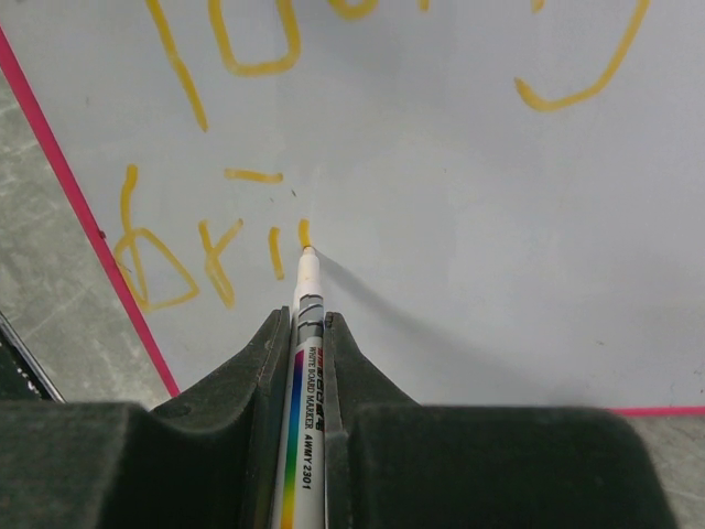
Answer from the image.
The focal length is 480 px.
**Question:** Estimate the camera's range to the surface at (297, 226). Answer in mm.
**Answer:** 184 millimetres

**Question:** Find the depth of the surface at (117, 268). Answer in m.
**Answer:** 0.198 metres

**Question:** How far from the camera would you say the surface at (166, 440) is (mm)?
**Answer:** 41 millimetres

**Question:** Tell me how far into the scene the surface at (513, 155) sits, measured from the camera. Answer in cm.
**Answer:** 16.4 centimetres

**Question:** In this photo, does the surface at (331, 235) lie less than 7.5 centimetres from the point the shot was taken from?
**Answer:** no

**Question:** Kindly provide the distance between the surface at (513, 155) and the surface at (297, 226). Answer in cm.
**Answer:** 8.1 centimetres

